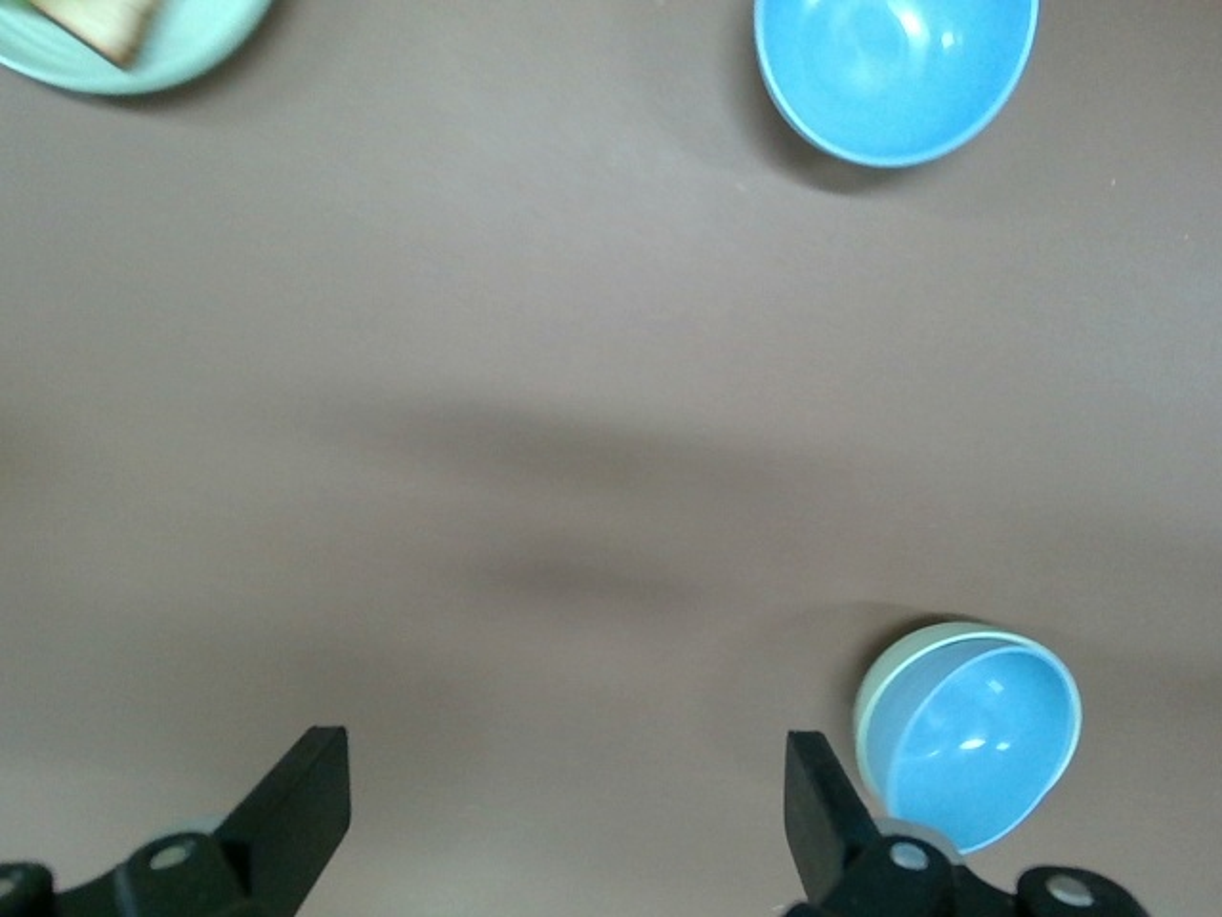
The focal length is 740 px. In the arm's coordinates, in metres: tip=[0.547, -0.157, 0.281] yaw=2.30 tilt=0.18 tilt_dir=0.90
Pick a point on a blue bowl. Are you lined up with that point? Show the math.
Blue bowl: pixel (884, 81)
Going straight down, the gripper lands at: (583, 443)
Offset right in the image ~ 0.168 m
Offset up in the image ~ 0.194 m
Image right, in the arm's axes = (cos(yaw), sin(yaw)) = (cos(2.30), sin(2.30)) = (-0.666, 0.746)
Image up, in the arm's axes = (-sin(yaw), cos(yaw)) = (-0.746, -0.666)
Move = offset right * image right + offset up * image up = 0.168 * (-0.666, 0.746) + 0.194 * (-0.746, -0.666) = (-0.257, -0.004) m
Goal = tip + move = (0.547, -0.157) + (-0.257, -0.004) = (0.290, -0.161) m
Distance to move = sqrt((-0.257)**2 + (-0.004)**2) = 0.257 m
Lined up (within 0.02 m)? 0.257 >= 0.02, so no
